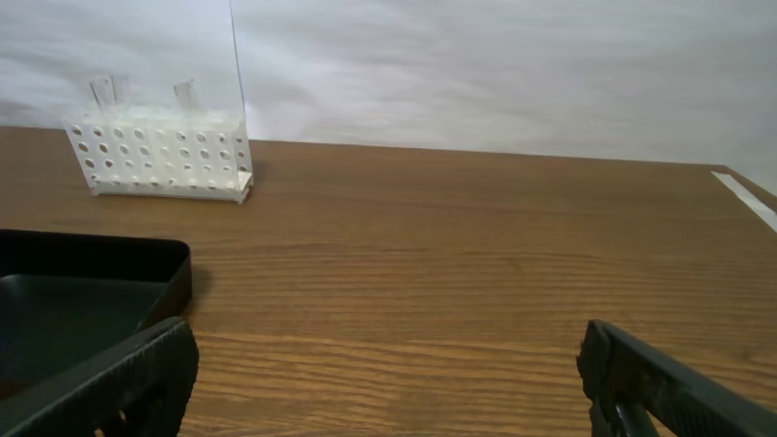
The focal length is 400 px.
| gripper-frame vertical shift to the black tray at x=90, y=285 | down 13.4 cm |
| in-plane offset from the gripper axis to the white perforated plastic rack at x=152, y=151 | left 26.4 cm and down 6.3 cm |
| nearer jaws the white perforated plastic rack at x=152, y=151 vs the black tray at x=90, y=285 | the black tray |
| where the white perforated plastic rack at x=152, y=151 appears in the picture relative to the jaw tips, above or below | above |
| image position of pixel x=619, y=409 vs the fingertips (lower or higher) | lower |
